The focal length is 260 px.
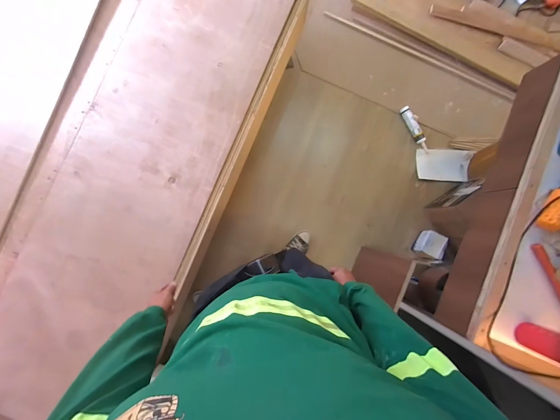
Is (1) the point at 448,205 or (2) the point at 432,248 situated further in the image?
(2) the point at 432,248

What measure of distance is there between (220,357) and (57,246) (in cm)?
106.4

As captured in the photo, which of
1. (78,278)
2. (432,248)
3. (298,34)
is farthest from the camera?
(432,248)

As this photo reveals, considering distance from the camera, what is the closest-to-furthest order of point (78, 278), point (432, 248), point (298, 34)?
point (78, 278) < point (298, 34) < point (432, 248)

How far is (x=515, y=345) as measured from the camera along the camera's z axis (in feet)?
2.168

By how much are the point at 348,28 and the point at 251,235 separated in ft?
4.052

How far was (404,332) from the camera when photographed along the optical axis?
44.7cm

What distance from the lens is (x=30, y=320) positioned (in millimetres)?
1005

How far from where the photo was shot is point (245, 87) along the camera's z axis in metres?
1.015

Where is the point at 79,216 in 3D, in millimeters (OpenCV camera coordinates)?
(-773, 24, 1017)

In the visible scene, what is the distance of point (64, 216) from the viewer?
1.021 meters

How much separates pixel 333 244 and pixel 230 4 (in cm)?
119.8

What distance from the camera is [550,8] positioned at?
4.595 ft

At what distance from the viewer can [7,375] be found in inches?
38.88

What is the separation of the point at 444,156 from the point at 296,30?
0.996 m

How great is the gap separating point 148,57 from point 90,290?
0.913m

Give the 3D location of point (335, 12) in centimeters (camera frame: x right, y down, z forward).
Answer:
(29.7, -105.3, 140.6)

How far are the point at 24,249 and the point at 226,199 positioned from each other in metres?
0.784

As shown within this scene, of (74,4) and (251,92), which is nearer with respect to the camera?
(251,92)

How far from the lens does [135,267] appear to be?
0.982m

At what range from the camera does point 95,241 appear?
100.0 centimetres

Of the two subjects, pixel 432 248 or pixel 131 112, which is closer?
pixel 131 112

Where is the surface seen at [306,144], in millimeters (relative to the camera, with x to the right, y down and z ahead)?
(146, -361, 1444)
